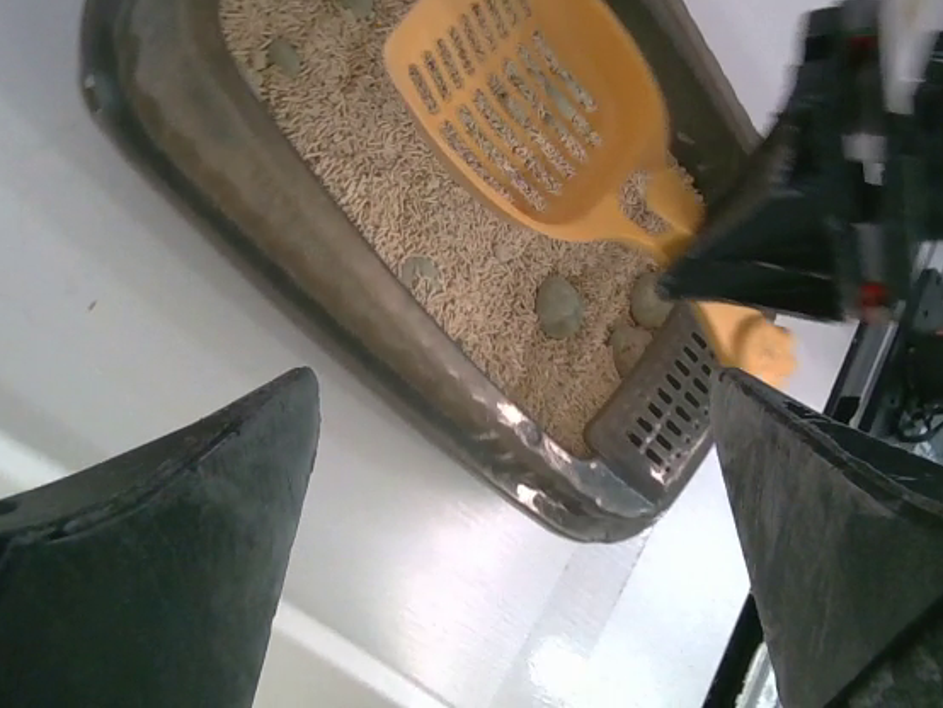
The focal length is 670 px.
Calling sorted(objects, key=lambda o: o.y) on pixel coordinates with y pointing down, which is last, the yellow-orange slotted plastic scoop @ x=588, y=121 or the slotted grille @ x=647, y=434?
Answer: The slotted grille.
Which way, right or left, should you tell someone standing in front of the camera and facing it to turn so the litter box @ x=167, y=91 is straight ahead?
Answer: Right.
